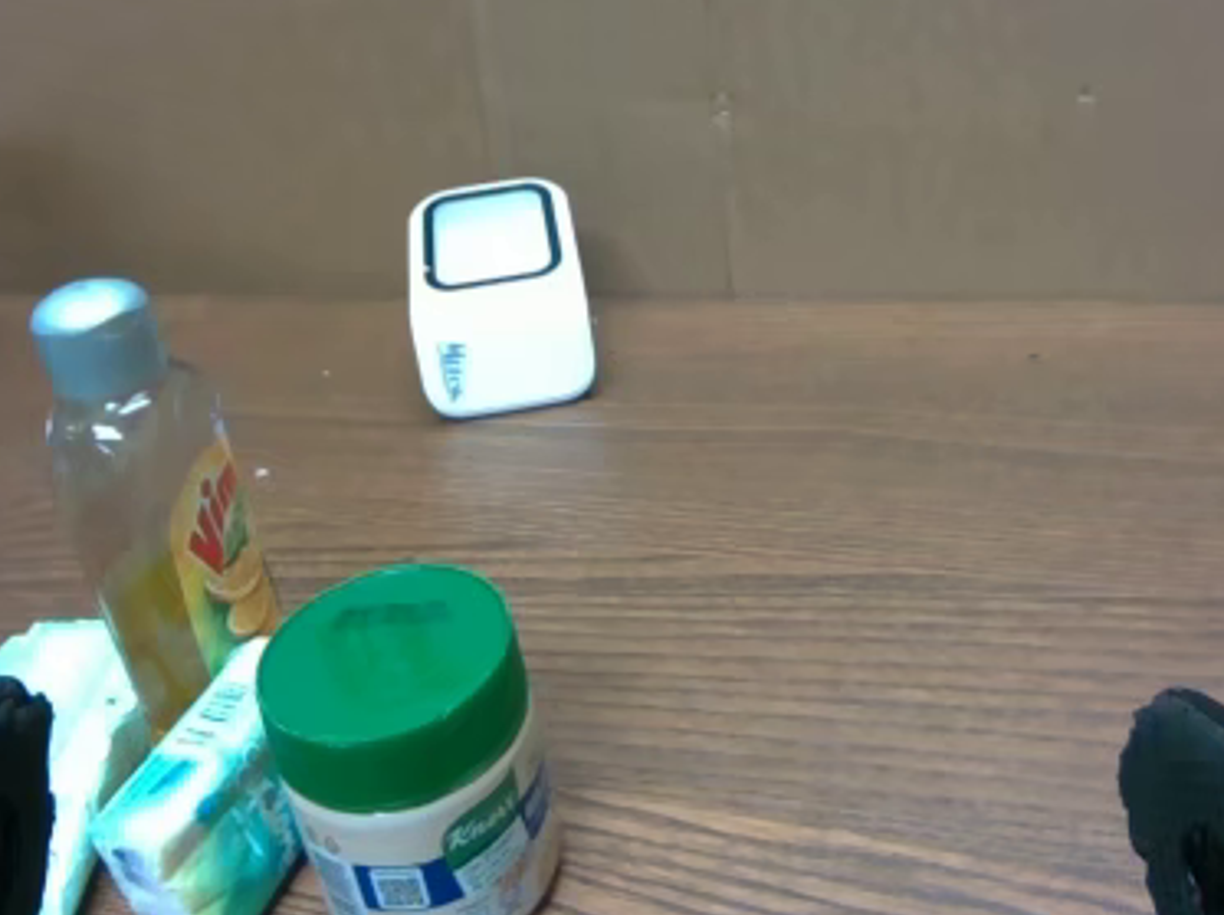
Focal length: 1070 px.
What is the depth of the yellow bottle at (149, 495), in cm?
32.0
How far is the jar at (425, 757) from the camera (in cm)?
25.9
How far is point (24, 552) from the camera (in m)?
0.491
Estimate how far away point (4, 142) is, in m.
0.793
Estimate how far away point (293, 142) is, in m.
0.710
